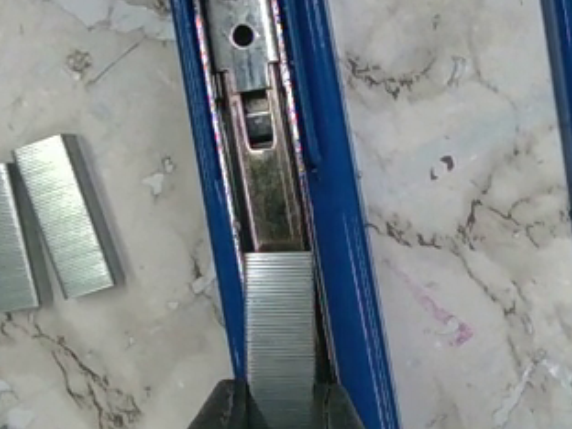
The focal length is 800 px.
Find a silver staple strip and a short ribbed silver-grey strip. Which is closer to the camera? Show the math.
Silver staple strip: at (277, 274), depth ≈ 14.7 cm
Short ribbed silver-grey strip: at (52, 165), depth ≈ 17.3 cm
Compare the depths: 14.7 < 17.3
Closer: silver staple strip
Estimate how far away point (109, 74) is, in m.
0.18
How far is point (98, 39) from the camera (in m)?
0.17
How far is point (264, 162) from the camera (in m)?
0.15
